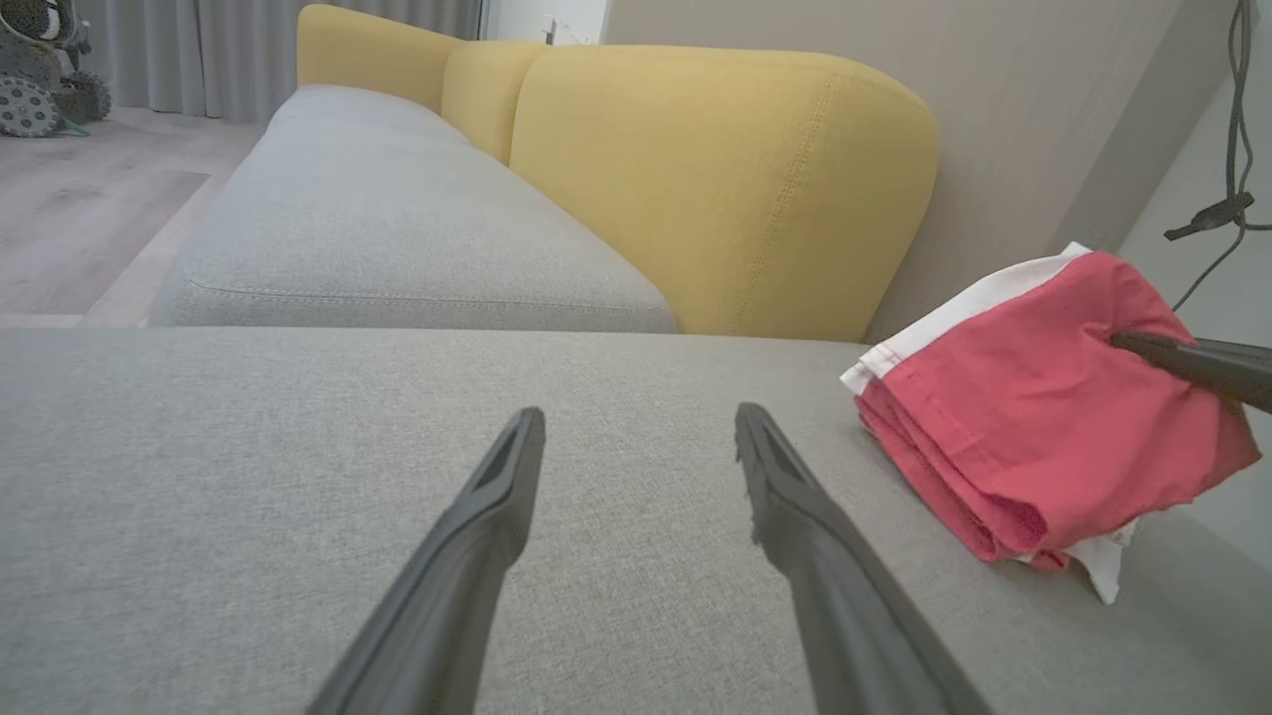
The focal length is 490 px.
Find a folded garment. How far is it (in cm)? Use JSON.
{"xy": [1042, 426], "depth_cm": 26.2}
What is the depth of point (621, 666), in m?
0.16
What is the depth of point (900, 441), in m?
0.32
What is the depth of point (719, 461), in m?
0.27
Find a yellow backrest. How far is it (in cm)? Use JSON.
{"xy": [715, 180], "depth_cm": 65.7}
